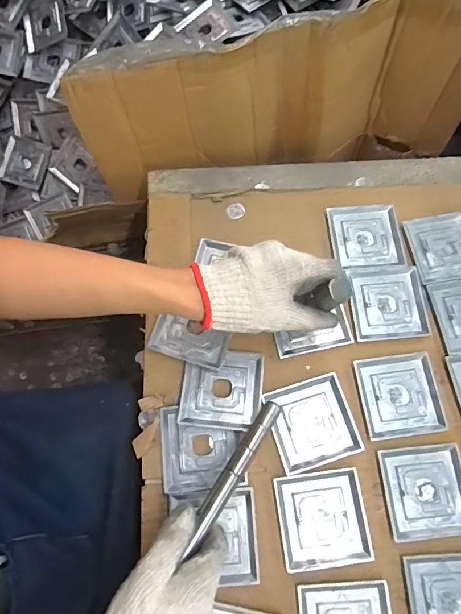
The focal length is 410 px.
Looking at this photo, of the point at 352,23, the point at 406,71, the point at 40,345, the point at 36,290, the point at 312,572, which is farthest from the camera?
the point at 40,345

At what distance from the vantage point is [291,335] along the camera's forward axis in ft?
1.609

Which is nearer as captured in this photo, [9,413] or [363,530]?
[363,530]

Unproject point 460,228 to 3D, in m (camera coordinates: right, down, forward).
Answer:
(0.300, -0.103, 0.533)

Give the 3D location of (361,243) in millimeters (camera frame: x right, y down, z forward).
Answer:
(168, -82, 526)

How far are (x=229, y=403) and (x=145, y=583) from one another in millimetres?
186

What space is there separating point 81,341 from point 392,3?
1.024 metres

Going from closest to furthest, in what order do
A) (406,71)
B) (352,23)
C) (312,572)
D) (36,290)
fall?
(36,290) → (312,572) → (352,23) → (406,71)

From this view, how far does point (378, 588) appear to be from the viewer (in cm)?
41.0

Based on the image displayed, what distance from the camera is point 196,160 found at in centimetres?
59.7

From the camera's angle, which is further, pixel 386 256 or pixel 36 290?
pixel 386 256

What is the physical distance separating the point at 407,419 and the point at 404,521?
4.08 inches

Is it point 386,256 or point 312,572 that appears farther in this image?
point 386,256

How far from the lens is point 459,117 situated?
0.593m

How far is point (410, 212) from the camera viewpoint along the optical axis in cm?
53.9

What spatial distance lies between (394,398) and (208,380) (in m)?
0.215

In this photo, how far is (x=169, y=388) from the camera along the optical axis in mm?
476

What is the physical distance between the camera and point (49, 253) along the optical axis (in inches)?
14.37

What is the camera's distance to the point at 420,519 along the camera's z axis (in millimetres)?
429

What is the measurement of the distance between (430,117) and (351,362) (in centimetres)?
40.7

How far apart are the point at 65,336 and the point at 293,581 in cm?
93.1

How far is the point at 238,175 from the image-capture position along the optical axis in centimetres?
56.0

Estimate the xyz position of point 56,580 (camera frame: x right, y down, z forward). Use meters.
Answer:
(-0.171, 0.270, 0.402)
